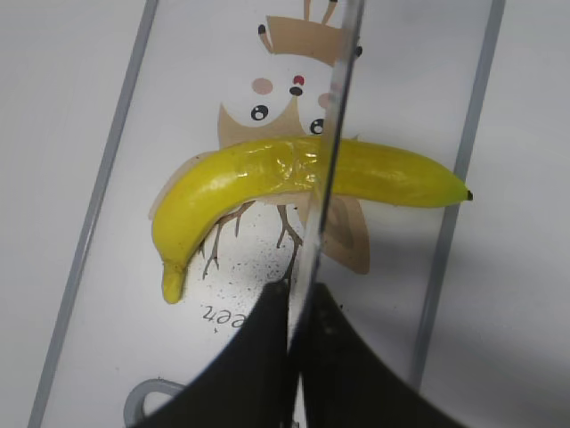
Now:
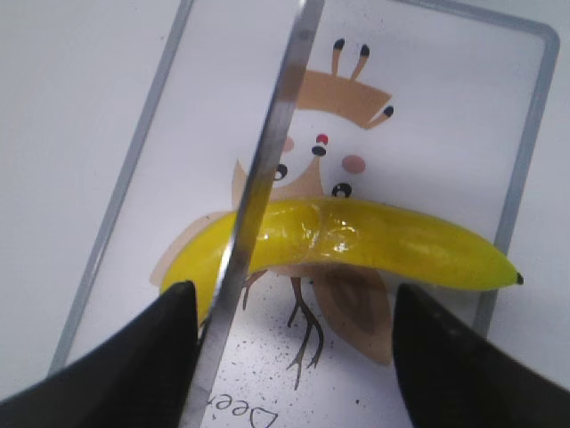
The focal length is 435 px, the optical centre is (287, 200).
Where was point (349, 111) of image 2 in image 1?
[322, 53]
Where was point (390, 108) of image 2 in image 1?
[359, 48]
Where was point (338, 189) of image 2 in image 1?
[316, 124]
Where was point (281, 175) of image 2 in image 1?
[263, 115]
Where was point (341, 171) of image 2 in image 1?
[317, 108]
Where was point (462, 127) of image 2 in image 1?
[423, 62]
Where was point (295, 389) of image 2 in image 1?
hidden
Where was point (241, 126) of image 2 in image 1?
[224, 71]
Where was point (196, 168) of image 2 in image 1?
[185, 113]
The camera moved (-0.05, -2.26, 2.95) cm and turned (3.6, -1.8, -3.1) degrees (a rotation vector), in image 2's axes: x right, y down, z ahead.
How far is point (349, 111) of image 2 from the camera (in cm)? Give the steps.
In image 1: (322, 53)
Lens distortion: small
Without the rotation = (322, 53) rotated by (-3.6, 1.8, 3.1) degrees = (342, 85)
Disparity in y = 85 - 111 = -26 px
Pixels from centre = 85 - 200 = -115 px
Depth = (focal length × move down - pixels from centre × move ahead) / disparity = (435 × (-2.26) - (-115) × 2.95) / (-26) = (-983.1 - (-339.25)) / (-26) = -643.85 / (-26) = 24.8 cm
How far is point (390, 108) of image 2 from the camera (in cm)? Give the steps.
In image 1: (359, 48)
Lens distortion: small
Without the rotation = (359, 48) rotated by (-3.6, 1.8, 3.1) degrees = (379, 82)
Disparity in y = 82 - 108 = -26 px
Pixels from centre = 82 - 200 = -118 px
Depth = (focal length × move down - pixels from centre × move ahead) / disparity = (435 × (-2.26) - (-118) × 2.95) / (-26) = (-983.1 - (-348.1)) / (-26) = -635 / (-26) = 24.4 cm
